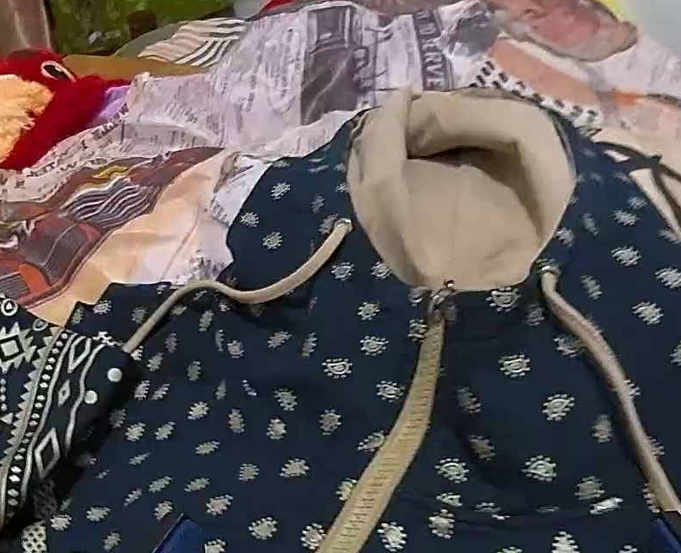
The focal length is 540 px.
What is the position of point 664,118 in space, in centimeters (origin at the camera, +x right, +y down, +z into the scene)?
(28.7, -15.8, 41.1)

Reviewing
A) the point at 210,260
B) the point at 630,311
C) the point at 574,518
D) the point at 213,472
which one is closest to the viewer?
the point at 574,518

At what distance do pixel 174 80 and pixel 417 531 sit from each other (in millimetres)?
468

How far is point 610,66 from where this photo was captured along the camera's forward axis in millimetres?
458

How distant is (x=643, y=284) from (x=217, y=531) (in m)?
0.212

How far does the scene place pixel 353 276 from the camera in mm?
253

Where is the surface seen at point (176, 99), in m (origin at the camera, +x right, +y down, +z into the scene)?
(-0.156, -0.169, 0.467)

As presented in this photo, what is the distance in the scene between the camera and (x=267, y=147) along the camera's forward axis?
0.451 m

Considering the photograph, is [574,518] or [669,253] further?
[669,253]

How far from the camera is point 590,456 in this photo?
0.574 ft

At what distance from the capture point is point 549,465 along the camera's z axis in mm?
174

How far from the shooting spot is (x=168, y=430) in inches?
10.52

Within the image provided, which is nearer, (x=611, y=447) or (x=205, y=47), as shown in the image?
(x=611, y=447)

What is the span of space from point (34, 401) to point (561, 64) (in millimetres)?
511

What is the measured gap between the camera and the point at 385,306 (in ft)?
0.798

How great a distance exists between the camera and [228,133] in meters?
0.458

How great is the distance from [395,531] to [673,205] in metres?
0.246

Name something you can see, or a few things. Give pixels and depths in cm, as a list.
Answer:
- hoodie (458, 514): 18.3 cm
